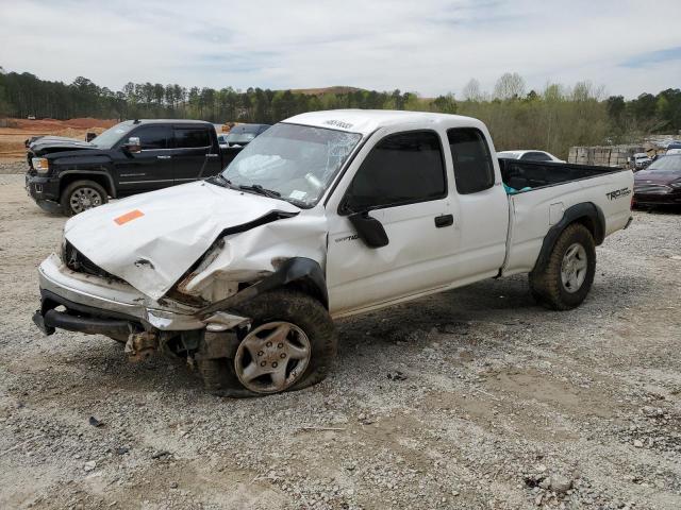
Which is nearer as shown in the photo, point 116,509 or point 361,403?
point 116,509

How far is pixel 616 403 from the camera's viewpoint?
13.4 feet

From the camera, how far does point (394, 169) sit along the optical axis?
14.8ft

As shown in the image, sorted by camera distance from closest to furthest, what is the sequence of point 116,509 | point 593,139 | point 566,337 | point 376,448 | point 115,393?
point 116,509
point 376,448
point 115,393
point 566,337
point 593,139

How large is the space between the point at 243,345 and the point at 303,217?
92cm

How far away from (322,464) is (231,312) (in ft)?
3.42

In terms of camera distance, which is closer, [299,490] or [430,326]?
[299,490]

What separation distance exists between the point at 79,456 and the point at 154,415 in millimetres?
539

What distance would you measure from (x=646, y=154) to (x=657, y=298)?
22.7 meters

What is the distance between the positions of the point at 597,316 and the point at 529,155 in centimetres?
1064

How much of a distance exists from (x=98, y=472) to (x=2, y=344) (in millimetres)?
2338

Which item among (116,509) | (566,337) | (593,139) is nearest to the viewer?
(116,509)

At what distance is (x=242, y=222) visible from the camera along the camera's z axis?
147 inches

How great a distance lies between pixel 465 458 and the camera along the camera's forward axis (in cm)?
337

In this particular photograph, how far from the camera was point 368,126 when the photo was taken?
4.52 meters

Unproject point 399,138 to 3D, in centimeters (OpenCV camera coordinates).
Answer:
(45, -89, 461)

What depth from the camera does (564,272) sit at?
600 cm

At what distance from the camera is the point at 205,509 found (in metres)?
2.89

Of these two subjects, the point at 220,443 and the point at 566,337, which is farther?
the point at 566,337

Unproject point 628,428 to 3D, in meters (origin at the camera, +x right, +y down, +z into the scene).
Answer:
(1.78, 1.08, 3.73)

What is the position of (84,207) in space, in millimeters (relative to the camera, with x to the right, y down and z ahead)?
(-4815, -891, 11359)

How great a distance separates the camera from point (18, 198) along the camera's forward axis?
14.6m

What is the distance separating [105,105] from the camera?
174ft
